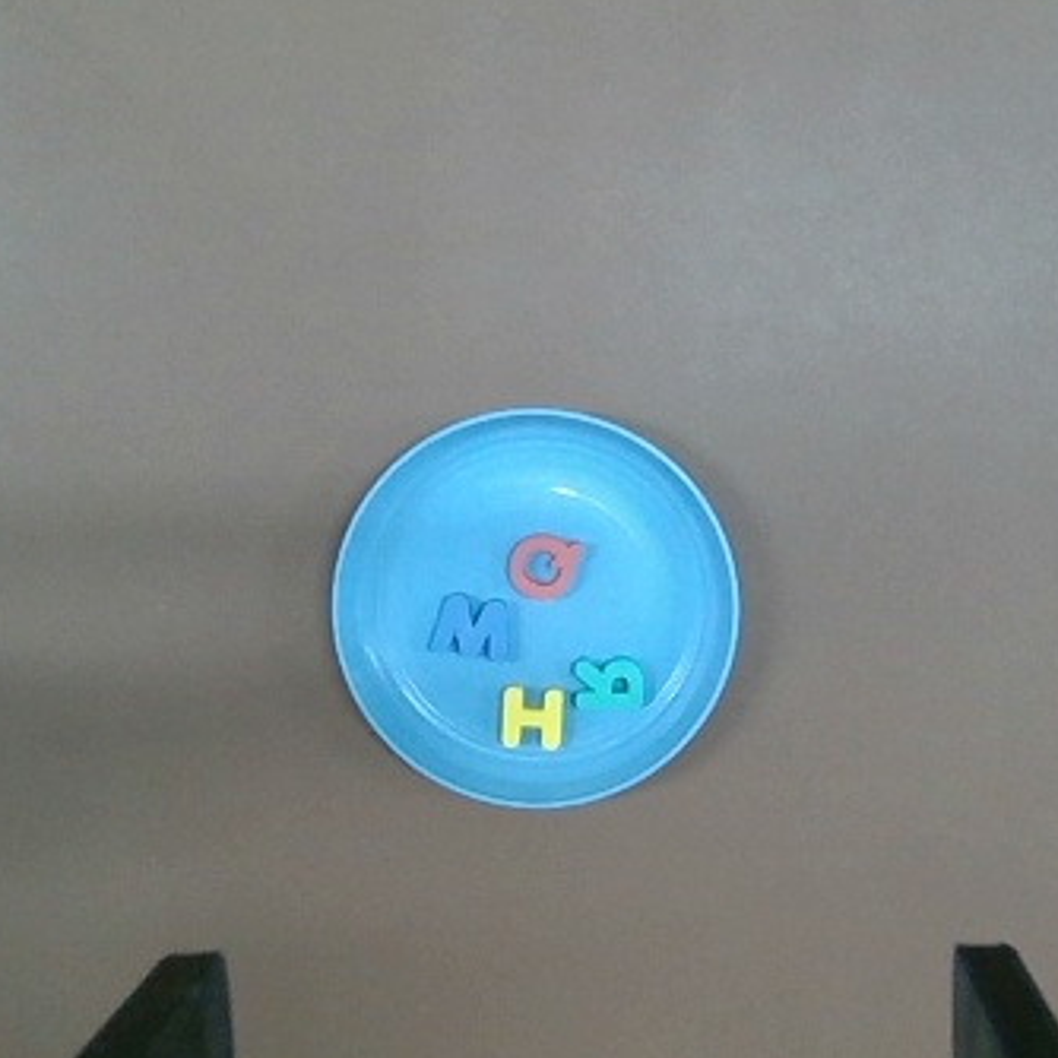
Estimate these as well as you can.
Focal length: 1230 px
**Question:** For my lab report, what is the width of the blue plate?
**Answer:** 196 millimetres.

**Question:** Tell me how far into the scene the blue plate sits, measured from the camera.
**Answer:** 609 millimetres.

